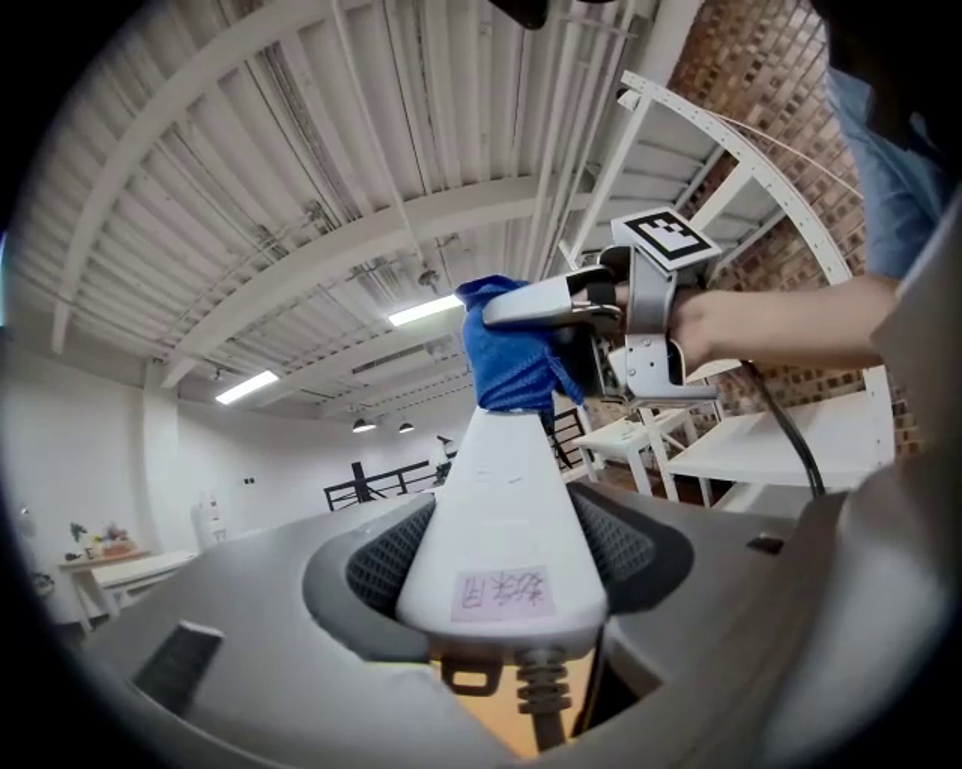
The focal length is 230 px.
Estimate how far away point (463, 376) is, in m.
4.711
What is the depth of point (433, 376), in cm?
419.7
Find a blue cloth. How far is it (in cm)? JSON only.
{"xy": [516, 367], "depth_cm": 17.2}
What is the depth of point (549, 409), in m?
0.182
